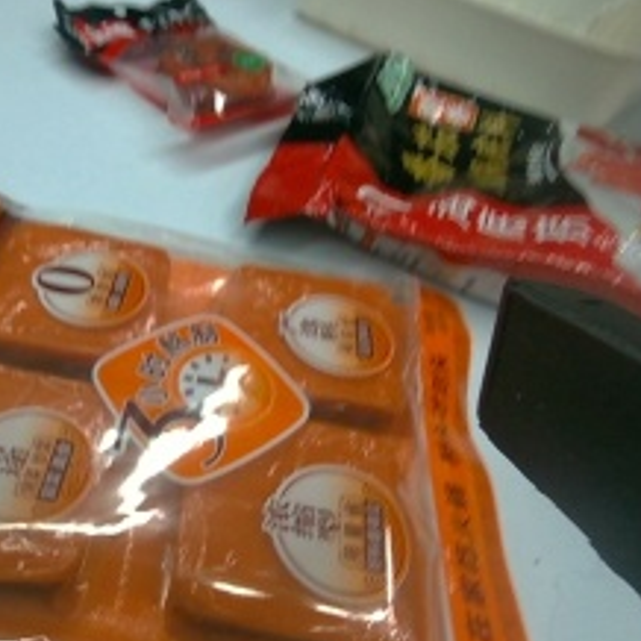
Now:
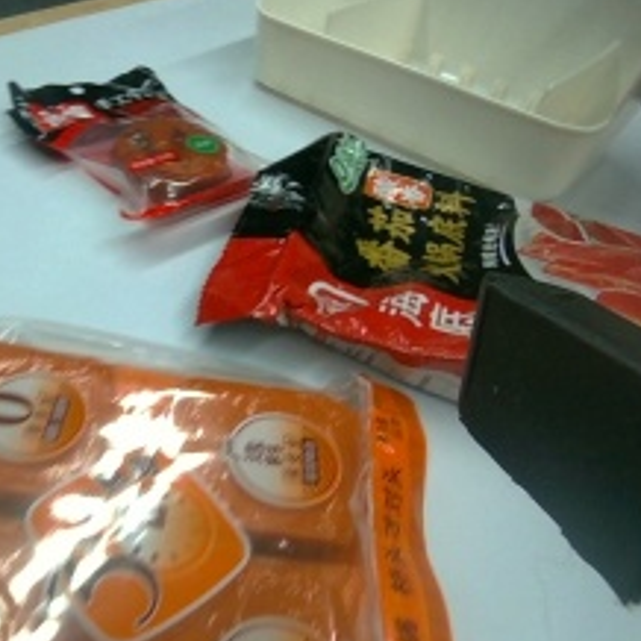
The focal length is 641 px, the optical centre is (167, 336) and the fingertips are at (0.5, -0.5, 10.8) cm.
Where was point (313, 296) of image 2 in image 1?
[362, 199]
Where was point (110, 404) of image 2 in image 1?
[167, 282]
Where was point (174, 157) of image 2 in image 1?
[222, 70]
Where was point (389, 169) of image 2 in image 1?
[434, 90]
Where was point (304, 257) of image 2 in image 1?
[353, 161]
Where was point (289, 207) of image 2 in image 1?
[336, 120]
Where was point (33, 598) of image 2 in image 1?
[105, 438]
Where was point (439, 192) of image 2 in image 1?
[485, 111]
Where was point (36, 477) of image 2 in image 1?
[101, 340]
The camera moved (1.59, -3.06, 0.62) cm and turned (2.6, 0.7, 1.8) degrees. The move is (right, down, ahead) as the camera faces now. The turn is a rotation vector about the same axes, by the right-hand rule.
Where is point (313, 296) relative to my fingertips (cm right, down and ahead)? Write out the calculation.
Same point in image 1: (362, 199)
Lens distortion: small
Without the rotation = (362, 199) rotated by (-2.6, -0.7, -1.8) degrees = (348, 224)
Disparity in y = 224 - 296 = -72 px
Pixels from centre = 224 - 336 = -112 px
Depth = (focal length · move down - pixels from centre · move ahead) / disparity = (641 · (-3.06) - (-112) · 0.62) / (-72) = (-1961.46 - (-69.44)) / (-72) = -1892.02 / (-72) = 26.3 cm
Right of the camera = (x - centre x) · depth / focal length = (313 - 167) · 26.3 / 641 = 6.0 cm
Down from the camera = (y - centre y) · depth / focal length = (296 - 336) · 26.3 / 641 = -1.6 cm
From the fingertips = (right, down, depth) - fingertips = (6.0, -1.6, 26.3) - (0.5, -0.5, 10.8) = (5.5, -1.1, 15.5) cm
Would closing now pinch that exact spot? no
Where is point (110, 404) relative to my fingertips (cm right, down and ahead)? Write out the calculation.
Same point in image 1: (167, 282)
Lens distortion: small
Without the rotation = (167, 282) rotated by (-2.6, -0.7, -1.8) degrees = (158, 311)
Disparity in y = 311 - 404 = -93 px
Pixels from centre = 311 - 336 = -25 px
Depth = (focal length · move down - pixels from centre · move ahead) / disparity = (641 · (-3.06) - (-25) · 0.62) / (-93) = (-1961.46 - (-15.5)) / (-93) = -1945.96 / (-93) = 20.9 cm
Right of the camera = (x - centre x) · depth / focal length = (110 - 167) · 20.9 / 641 = -1.9 cm
Down from the camera = (y - centre y) · depth / focal length = (404 - 336) · 20.9 / 641 = 2.2 cm
From the fingertips = (right, down, depth) - fingertips = (-1.9, 2.2, 20.9) - (0.5, -0.5, 10.8) = (-2.4, 2.7, 10.1) cm
Would closing now pinch that exact spot? no
